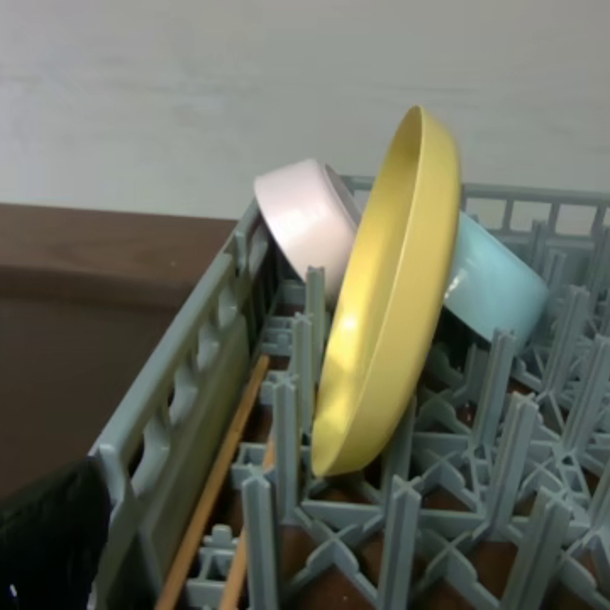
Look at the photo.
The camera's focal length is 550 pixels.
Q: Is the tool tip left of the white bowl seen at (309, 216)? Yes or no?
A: No.
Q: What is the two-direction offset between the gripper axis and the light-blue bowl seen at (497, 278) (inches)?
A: Go 2.9 inches to the right and 1.9 inches down.
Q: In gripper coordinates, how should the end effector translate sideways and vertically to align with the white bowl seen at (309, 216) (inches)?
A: The in-plane displacement from the gripper axis to the white bowl seen at (309, 216) amounts to 1.6 inches to the left and 1.1 inches down.
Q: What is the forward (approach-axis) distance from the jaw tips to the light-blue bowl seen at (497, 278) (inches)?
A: Approx. 8.9 inches.
